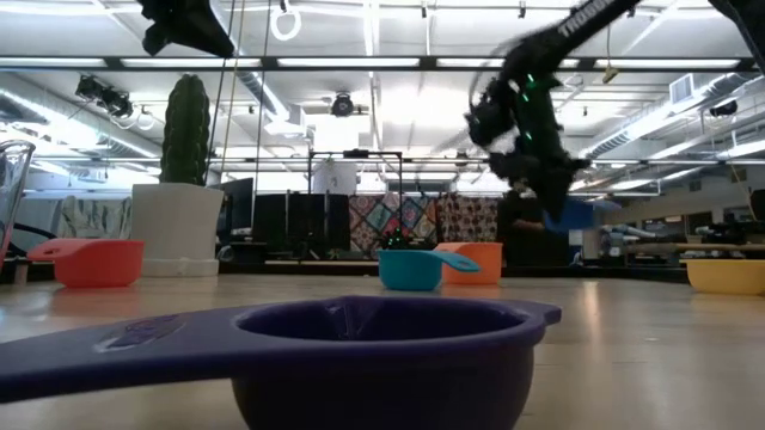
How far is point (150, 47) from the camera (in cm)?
52.6
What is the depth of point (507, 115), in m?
0.623
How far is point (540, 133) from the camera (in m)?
0.579
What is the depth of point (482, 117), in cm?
63.6
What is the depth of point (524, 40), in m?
0.597
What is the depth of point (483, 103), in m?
0.660
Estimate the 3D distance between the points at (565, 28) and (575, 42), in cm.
2.7
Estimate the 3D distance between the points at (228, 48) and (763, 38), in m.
0.622
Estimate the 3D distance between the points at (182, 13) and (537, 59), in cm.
48.2
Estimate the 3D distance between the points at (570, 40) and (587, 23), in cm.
2.9
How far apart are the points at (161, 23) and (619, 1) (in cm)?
60.2
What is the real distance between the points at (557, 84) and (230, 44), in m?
0.469
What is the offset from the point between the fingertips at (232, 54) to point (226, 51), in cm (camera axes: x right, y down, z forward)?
-0.3, 0.2, -1.2
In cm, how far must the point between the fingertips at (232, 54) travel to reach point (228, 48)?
1.5
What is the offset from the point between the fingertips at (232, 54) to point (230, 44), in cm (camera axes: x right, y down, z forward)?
0.2, -0.7, -1.3
